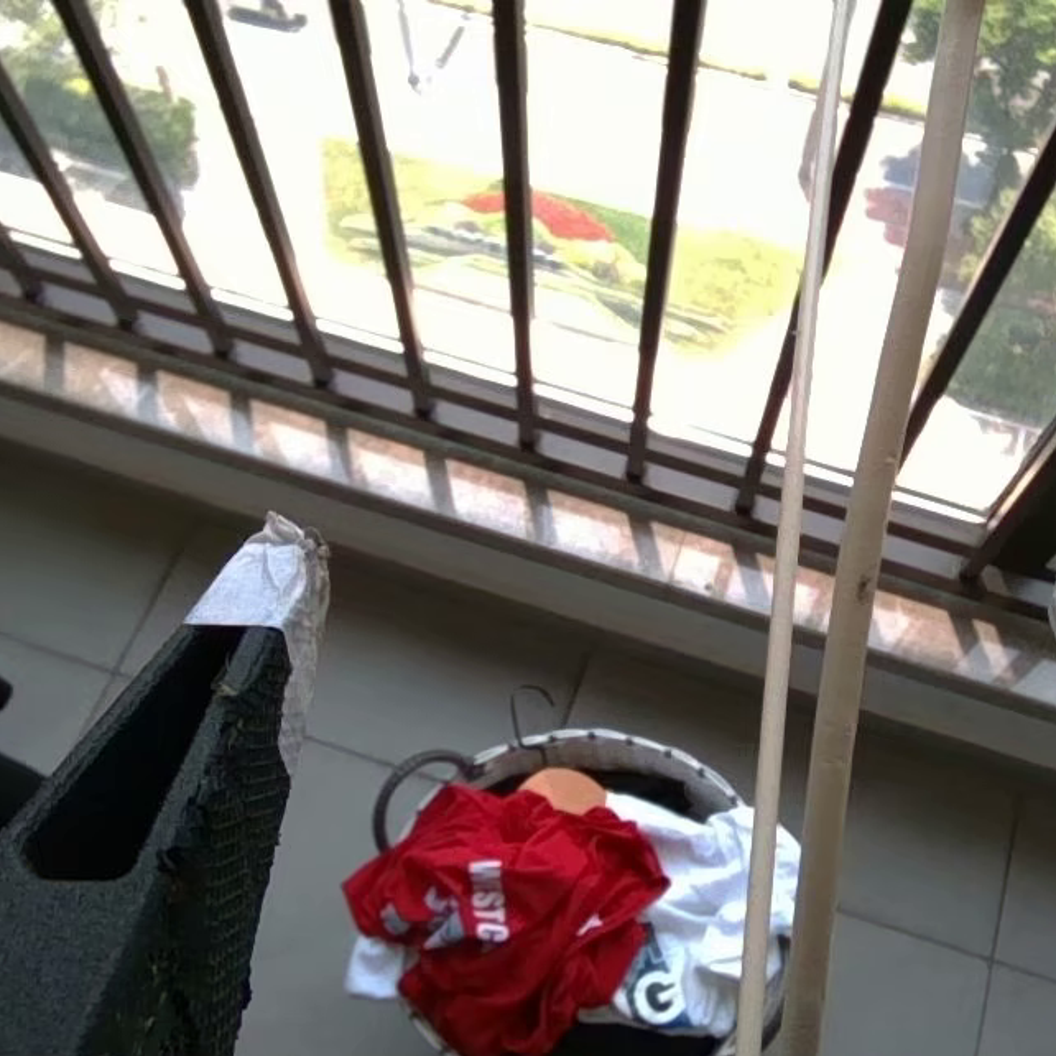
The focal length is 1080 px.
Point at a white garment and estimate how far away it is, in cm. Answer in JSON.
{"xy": [675, 997], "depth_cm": 95.0}
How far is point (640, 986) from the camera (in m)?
0.958
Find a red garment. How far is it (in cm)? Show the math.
Position in the image: (514, 885)
Edges: (413, 1004), (611, 813)
Size in pixels = sqrt((611 - 413)**2 + (1004 - 813)**2) = 275 px
Real size ~ 24.2 cm
Distance = focal length * real size / size in pixels = 1080 * 24.2 / 275 = 95.0 cm
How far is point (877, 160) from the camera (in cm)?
75.6
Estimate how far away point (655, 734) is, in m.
1.412
